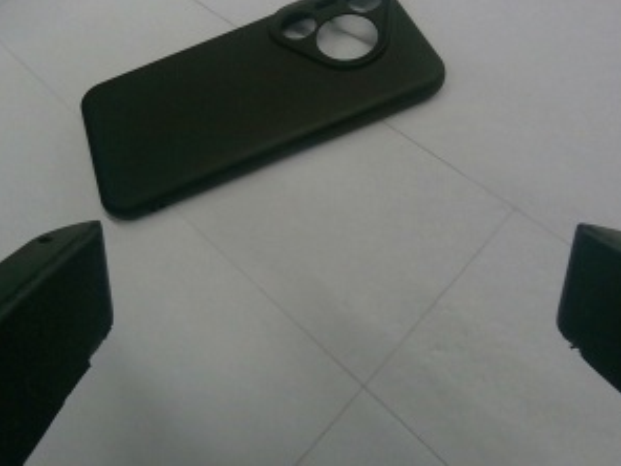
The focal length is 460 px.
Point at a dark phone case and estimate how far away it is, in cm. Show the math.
Pixel: (246, 97)
Edges: (92, 160), (416, 28)
Apparent size = sqrt((416 - 92)**2 + (160 - 28)**2) = 350 px
True size ~ 16.3 cm
Distance = focal length * true size / apparent size = 460 * 16.3 / 350 = 21.4 cm
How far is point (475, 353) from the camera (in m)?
0.16
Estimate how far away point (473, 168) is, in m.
0.19
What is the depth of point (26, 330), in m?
0.07
